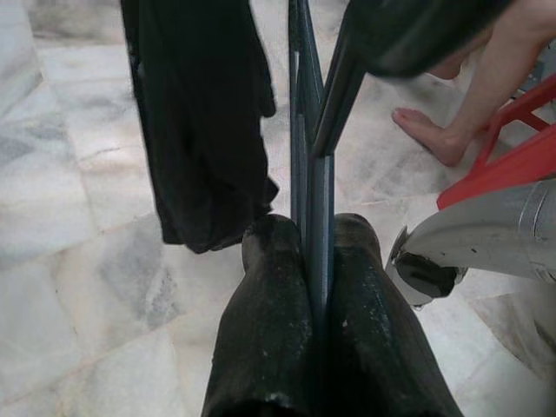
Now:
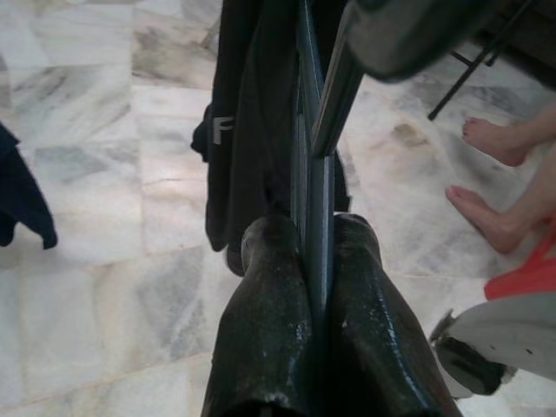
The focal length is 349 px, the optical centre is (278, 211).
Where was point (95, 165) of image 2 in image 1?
[17, 148]
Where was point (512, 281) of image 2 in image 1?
[460, 190]
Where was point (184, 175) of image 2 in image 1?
[122, 143]
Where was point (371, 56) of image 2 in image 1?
on the gripper
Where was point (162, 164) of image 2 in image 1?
[95, 135]
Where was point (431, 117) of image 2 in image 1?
hidden
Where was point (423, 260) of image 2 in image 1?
[378, 185]
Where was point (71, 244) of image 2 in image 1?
[13, 238]
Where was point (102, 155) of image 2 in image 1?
[23, 136]
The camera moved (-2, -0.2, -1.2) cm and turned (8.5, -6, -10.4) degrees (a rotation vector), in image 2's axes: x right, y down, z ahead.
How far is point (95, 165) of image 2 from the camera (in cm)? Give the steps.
In image 1: (17, 148)
Lens distortion: small
Without the rotation = (17, 148) rotated by (-8.5, 6, 10.4) degrees = (85, 164)
Shift in x = 85 - 95 = -10 px
Pixels from centre = 85 - 278 = -193 px
Depth = (focal length * move right - pixels from centre * move ahead) / shift = (349 * (-2) - (-193) * (-1.2)) / (-10) = (-698 - 231.6) / (-10) = -929.6 / (-10) = 93.0 cm
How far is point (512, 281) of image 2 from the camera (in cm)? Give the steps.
In image 1: (460, 190)
Lens distortion: small
Without the rotation = (460, 190) rotated by (-8.5, 6, 10.4) degrees = (507, 281)
Shift in x = 507 - 512 = -5 px, too small to triangulate
Depth ≈ 83.6 cm
